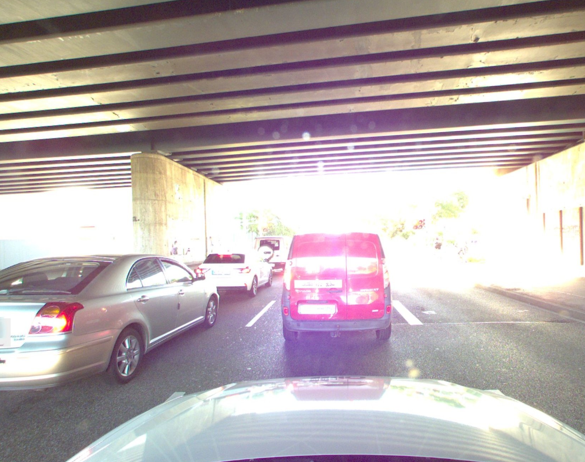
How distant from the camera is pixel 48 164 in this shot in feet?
54.9

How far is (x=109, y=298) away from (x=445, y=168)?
17237 millimetres

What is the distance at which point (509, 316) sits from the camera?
6547 mm

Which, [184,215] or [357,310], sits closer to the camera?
[357,310]

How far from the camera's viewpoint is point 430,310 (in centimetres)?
742

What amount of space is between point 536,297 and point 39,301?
942 centimetres

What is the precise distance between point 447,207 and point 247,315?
67.9 meters

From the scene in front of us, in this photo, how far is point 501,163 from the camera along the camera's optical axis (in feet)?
54.7

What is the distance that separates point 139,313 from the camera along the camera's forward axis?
14.3ft

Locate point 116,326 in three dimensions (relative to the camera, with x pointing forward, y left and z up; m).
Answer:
(3.88, 1.84, -1.02)

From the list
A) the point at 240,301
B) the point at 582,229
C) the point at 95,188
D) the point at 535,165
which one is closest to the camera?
the point at 240,301

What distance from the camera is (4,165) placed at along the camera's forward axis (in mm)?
17238

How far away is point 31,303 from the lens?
341cm

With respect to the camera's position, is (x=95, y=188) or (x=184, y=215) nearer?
(x=184, y=215)

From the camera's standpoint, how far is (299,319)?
5.17 meters

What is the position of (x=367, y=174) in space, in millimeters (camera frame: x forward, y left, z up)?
(18761, -4192, 3053)

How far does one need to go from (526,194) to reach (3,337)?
673 inches

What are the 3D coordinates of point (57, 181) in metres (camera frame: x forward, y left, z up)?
(20.24, 12.38, 2.57)

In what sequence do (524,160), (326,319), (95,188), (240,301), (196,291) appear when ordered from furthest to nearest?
(95,188) > (524,160) > (240,301) > (196,291) > (326,319)

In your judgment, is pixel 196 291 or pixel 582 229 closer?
pixel 196 291

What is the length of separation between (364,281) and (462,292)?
21.3 ft

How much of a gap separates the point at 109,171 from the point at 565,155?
20.0 meters

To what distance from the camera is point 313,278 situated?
5.18 meters
